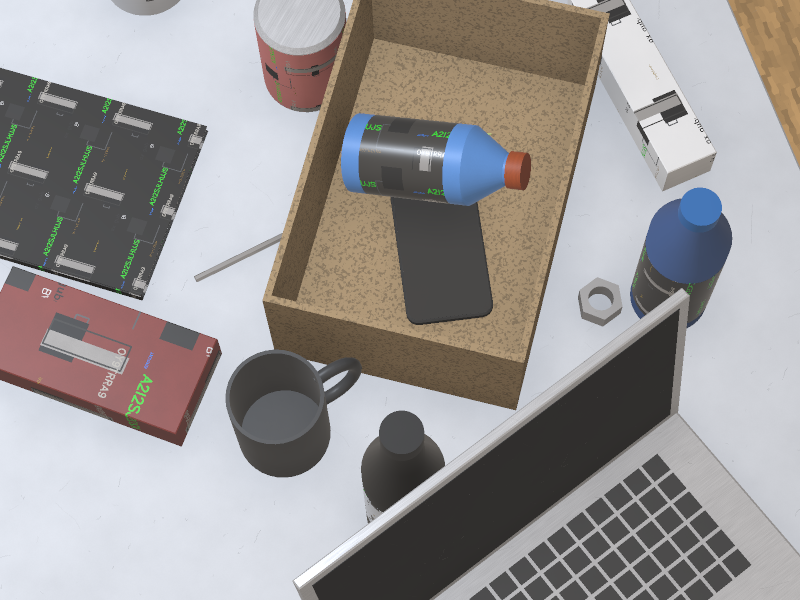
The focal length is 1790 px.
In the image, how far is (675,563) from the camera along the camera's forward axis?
1.369 meters

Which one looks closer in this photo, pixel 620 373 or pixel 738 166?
pixel 620 373

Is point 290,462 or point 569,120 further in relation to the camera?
point 569,120

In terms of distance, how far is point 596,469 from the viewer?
1.383 meters

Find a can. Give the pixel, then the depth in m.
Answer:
(298, 48), 1.418 m

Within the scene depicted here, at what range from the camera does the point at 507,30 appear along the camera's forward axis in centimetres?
146.8

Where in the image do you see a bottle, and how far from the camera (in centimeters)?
(427,160), 141.0 centimeters

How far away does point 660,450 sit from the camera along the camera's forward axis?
140.0 centimetres

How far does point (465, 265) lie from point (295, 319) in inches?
6.82

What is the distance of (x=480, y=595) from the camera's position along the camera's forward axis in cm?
136.1

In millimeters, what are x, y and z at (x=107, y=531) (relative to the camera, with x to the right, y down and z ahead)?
(-228, 181, 1396)

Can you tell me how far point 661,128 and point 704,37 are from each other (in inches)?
4.77

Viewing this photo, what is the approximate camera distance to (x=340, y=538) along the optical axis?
4.564ft

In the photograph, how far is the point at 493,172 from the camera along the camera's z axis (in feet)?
4.621

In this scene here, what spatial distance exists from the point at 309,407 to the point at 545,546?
21.7cm

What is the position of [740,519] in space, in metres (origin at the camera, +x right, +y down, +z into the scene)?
(0.263, 0.169, 1.380)

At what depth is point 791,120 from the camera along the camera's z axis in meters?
2.506

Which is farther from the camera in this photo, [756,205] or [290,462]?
[756,205]

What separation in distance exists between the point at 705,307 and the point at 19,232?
1.849ft
